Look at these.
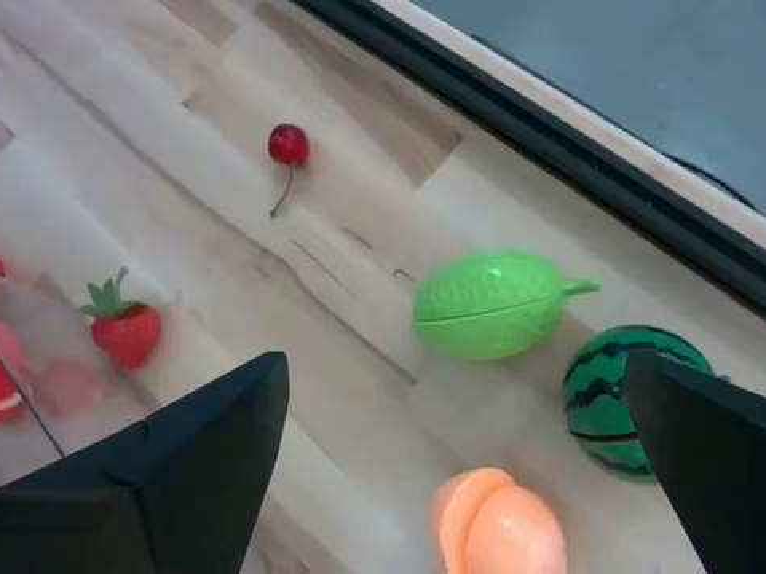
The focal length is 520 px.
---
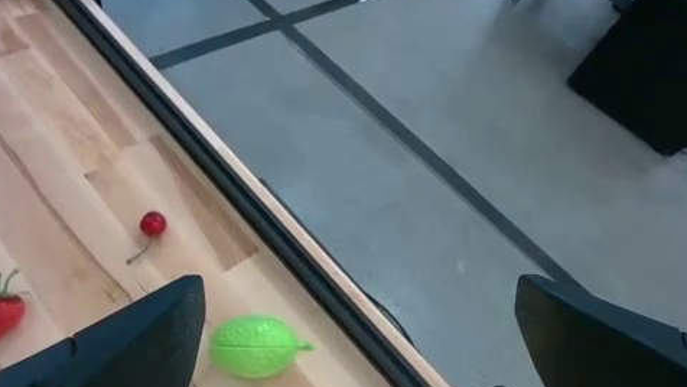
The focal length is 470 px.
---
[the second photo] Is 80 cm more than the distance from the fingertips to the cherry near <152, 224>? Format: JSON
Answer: {"result": true}
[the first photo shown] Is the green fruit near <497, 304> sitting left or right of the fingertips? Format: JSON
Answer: {"result": "right"}
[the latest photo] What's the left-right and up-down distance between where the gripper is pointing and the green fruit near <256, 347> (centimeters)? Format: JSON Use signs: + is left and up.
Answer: {"left_cm": 6.7, "up_cm": -16.6}
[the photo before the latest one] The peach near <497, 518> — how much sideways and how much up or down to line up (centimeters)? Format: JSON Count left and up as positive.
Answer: {"left_cm": -1.9, "up_cm": -10.1}
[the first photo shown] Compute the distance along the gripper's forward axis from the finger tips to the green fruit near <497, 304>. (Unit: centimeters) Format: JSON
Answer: {"result_cm": 10.7}
